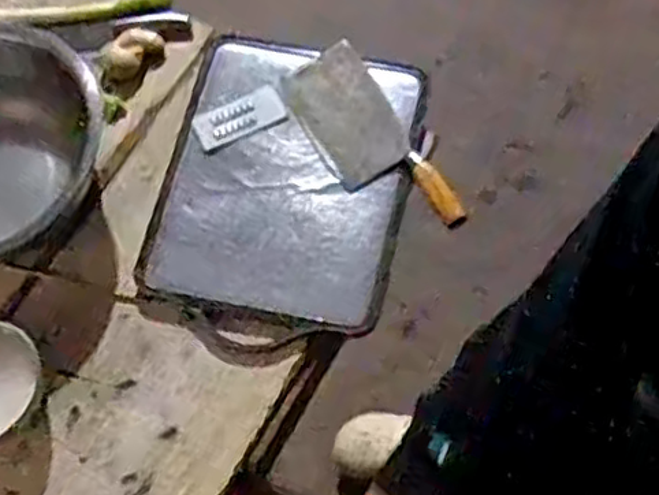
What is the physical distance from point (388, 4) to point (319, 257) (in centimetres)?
92.2

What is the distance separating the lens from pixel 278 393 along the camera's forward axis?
3.105ft

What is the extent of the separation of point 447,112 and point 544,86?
22.8 cm

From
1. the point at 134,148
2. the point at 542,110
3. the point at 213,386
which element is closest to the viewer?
the point at 213,386

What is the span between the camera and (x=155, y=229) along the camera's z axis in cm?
103.0

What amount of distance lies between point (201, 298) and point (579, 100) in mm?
1040

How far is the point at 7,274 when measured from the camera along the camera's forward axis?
101.9 cm

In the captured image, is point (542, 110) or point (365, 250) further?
point (542, 110)

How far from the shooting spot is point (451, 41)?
1.724 metres

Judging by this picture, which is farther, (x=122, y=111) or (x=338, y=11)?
(x=338, y=11)

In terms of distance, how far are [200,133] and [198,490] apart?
0.440m

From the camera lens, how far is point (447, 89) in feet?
5.410

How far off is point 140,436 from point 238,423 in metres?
0.114

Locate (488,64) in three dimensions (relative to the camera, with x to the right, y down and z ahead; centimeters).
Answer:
(33.0, -37.7, 168.0)

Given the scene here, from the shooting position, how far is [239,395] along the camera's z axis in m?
0.952

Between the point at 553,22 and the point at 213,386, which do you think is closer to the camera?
the point at 213,386

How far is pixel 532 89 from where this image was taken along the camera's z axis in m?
1.668

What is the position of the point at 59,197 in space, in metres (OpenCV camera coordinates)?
(-0.334, -0.061, 1.053)

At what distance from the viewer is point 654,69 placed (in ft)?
5.611

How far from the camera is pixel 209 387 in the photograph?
963mm

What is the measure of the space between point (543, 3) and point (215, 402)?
120.6cm

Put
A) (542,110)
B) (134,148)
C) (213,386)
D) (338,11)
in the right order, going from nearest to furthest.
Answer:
(213,386), (134,148), (542,110), (338,11)

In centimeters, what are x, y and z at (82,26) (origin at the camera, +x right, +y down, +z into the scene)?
(-33.0, -29.6, 115.1)
